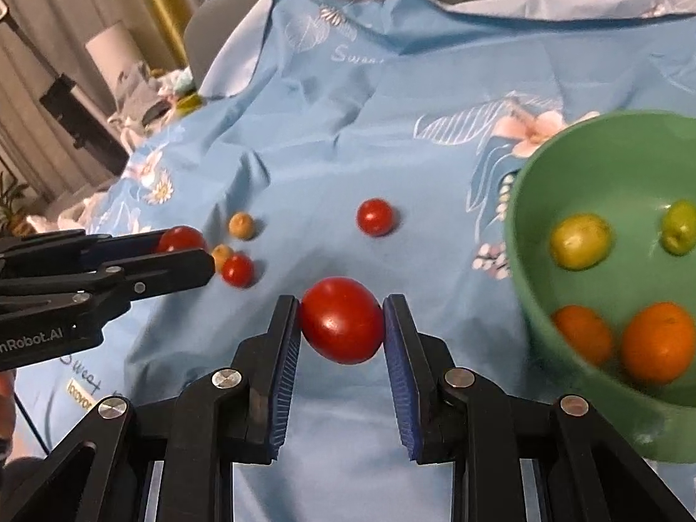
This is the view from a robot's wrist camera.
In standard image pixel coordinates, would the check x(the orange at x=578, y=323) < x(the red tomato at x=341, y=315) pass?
no
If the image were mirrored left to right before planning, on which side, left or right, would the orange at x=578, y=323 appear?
left
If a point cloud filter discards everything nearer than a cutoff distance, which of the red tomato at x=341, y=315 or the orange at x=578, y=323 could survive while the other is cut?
the orange
